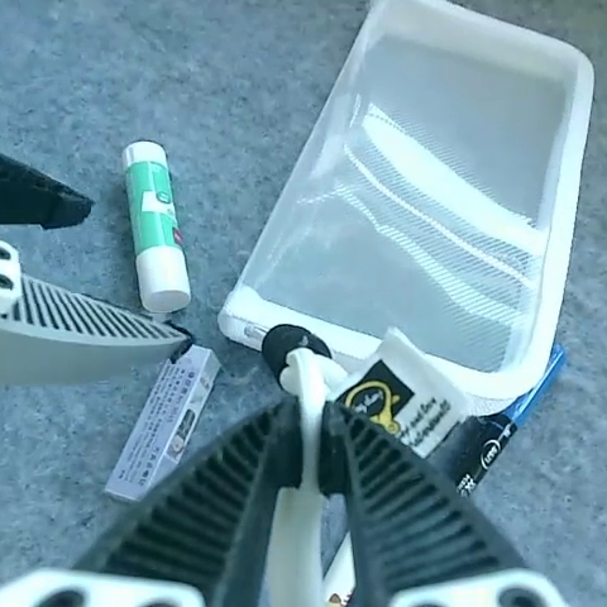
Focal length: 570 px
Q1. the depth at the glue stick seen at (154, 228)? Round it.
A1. 10 in

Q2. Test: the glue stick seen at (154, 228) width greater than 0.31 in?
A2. Yes

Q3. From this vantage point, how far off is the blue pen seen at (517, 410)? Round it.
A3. 9 in

